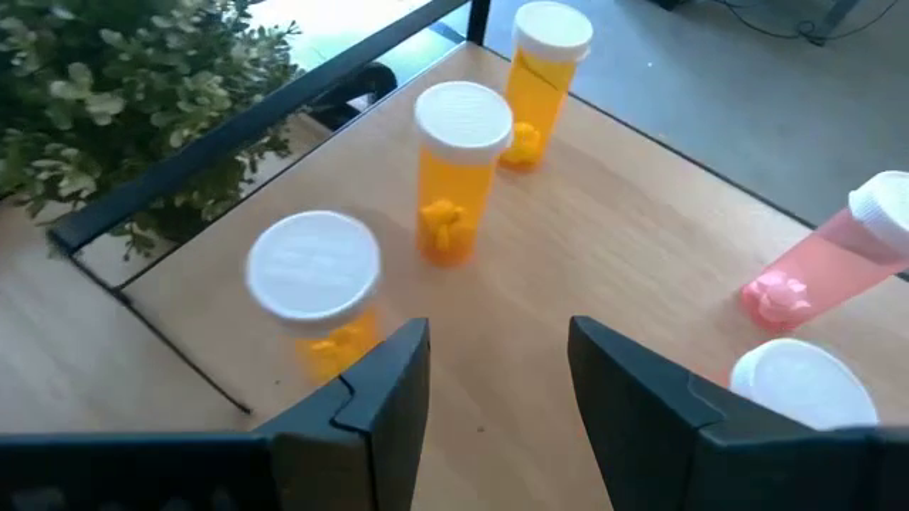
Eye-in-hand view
Q: Zoomed in at the bottom of this image and scrolling up, which of the orange bottle seen at 462,114 or the white-capped light pink medicine bottle seen at 850,254 comes into view first?
A: The white-capped light pink medicine bottle
Q: To slide the orange bottle seen at 462,114 away from the white-capped light pink medicine bottle seen at 850,254, which way should I push it, right or left, from the camera's view?
A: Left
Q: Do you disagree or agree: the gripper isn't to the right of the white cap seen at 790,376 in the wrist camera image.
A: Agree
Q: Suppose the white-capped light pink medicine bottle seen at 850,254 and a cup placed at the exact middle of the image trade positions. Which way does the cup travel, right or left?
A: Right
Q: From the wrist camera's view, on which side of the gripper, left or right, could another object sit without sharing the white cap seen at 790,376's side?
A: Left
